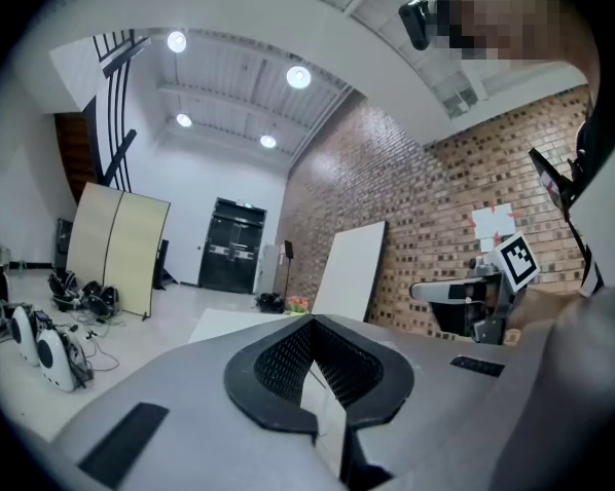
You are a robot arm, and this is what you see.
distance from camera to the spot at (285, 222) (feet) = 17.3
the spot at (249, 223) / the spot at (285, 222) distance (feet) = 5.1
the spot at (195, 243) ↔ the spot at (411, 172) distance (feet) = 19.9
